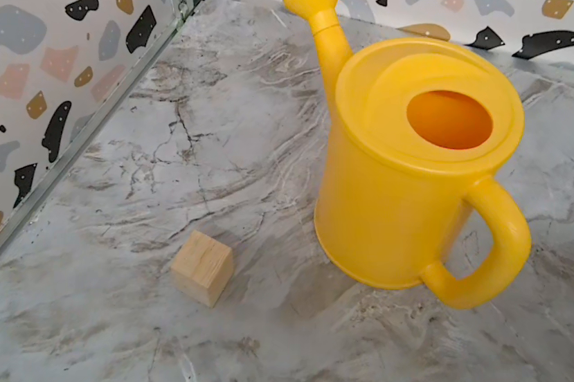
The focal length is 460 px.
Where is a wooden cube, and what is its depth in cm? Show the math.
Position in the image: (203, 266)
Endpoints: (187, 293), (218, 241)
Size in the image = sqrt((218 - 187)^2 + (293 - 241)^2) = 61 px
Physical size ≈ 3.7 cm
Depth = focal length * physical size / size in the image = 460 * 3.7 / 61 = 27.9 cm
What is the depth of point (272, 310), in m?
0.305
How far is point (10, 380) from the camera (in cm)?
28.6
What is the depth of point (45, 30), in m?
0.395
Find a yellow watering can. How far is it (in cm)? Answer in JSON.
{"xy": [406, 180], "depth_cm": 23.0}
